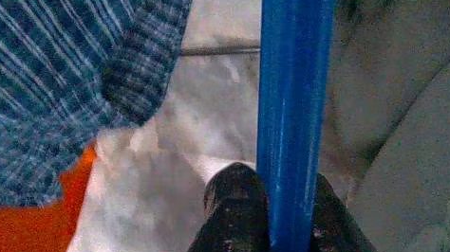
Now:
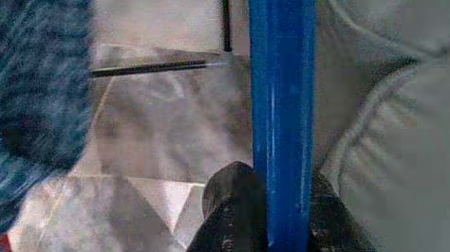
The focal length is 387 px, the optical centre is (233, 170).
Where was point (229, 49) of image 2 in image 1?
hidden
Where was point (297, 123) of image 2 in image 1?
on the gripper
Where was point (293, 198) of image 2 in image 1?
on the gripper
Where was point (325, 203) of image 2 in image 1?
on the gripper
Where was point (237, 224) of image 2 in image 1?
on the gripper
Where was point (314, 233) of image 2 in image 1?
on the gripper
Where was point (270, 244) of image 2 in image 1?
on the gripper
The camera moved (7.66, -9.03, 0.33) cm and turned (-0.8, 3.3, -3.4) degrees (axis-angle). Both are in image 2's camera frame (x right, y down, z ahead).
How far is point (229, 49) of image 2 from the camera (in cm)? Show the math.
In image 1: hidden, so can't triangulate
Estimated depth ≈ 80.3 cm
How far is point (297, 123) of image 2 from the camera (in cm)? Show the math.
In image 1: it moves with the camera, so can't triangulate
Estimated depth ≈ 6.1 cm
